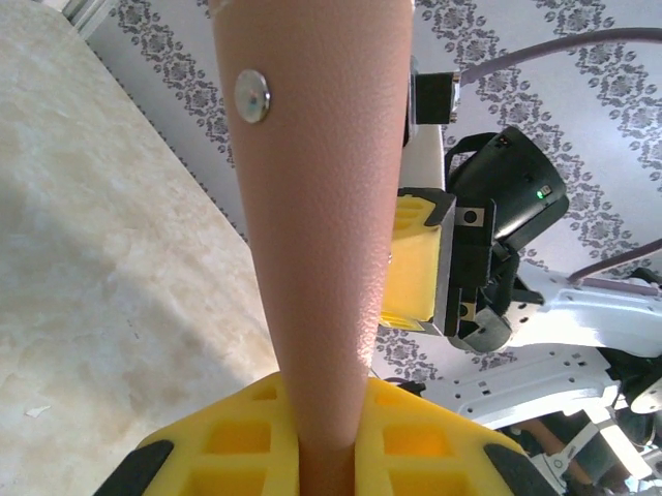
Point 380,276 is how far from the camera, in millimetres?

61 mm

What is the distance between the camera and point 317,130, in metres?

0.052 m

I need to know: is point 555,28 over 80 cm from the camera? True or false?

false

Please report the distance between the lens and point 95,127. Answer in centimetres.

53.0 cm

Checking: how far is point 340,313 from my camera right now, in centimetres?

5.8 cm

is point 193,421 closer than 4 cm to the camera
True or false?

false

